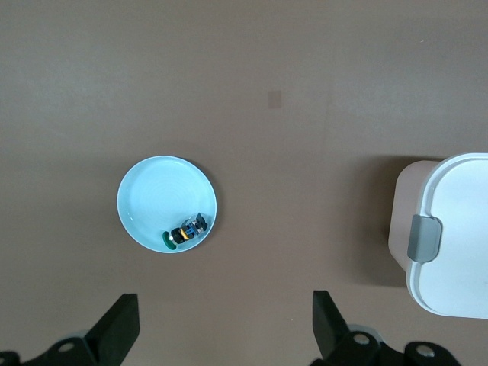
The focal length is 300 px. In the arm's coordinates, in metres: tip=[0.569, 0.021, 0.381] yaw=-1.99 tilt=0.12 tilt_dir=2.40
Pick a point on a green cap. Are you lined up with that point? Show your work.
Green cap: at (184, 232)
Spot straight below the gripper: (248, 177)
Error right in the image: about -0.114 m
Error up in the image: about -0.090 m
Image right, in the arm's axes = (cos(yaw), sin(yaw)) = (cos(-1.99), sin(-1.99)) = (-0.407, -0.913)
Image up, in the arm's axes = (-sin(yaw), cos(yaw)) = (0.913, -0.407)
Move = error right * image right + error up * image up = -0.114 * (-0.407, -0.913) + (-0.090) * (0.913, -0.407) = (-0.036, 0.141) m
Goal = tip + move = (0.569, 0.021) + (-0.036, 0.141) = (0.533, 0.162) m
Length of the move = sqrt((-0.036)^2 + 0.141^2) = 0.146 m
Lined up (within 0.02 m)? 0.146 >= 0.02, so no
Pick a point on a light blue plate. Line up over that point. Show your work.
Light blue plate: at (157, 198)
Spot straight below the gripper: (248, 177)
Error right in the image: about -0.173 m
Error up in the image: about -0.037 m
Image right, in the arm's axes = (cos(yaw), sin(yaw)) = (cos(-1.99), sin(-1.99)) = (-0.407, -0.913)
Image up, in the arm's axes = (-sin(yaw), cos(yaw)) = (0.913, -0.407)
Move = error right * image right + error up * image up = -0.173 * (-0.407, -0.913) + (-0.037) * (0.913, -0.407) = (0.037, 0.173) m
Goal = tip + move = (0.569, 0.021) + (0.037, 0.173) = (0.606, 0.194) m
Length of the move = sqrt(0.037^2 + 0.173^2) = 0.177 m
Lined up before the move (within 0.02 m)? 0.177 >= 0.02, so no
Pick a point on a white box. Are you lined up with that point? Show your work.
White box: at (457, 229)
Spot straight below the gripper: (248, 177)
Error right in the image: about 0.280 m
Error up in the image: about -0.047 m
Image right, in the arm's axes = (cos(yaw), sin(yaw)) = (cos(-1.99), sin(-1.99)) = (-0.407, -0.913)
Image up, in the arm's axes = (-sin(yaw), cos(yaw)) = (0.913, -0.407)
Move = error right * image right + error up * image up = 0.280 * (-0.407, -0.913) + (-0.047) * (0.913, -0.407) = (-0.157, -0.237) m
Goal = tip + move = (0.569, 0.021) + (-0.157, -0.237) = (0.412, -0.216) m
Length of the move = sqrt((-0.157)^2 + (-0.237)^2) = 0.284 m
Lined up (within 0.02 m)? 0.284 >= 0.02, so no
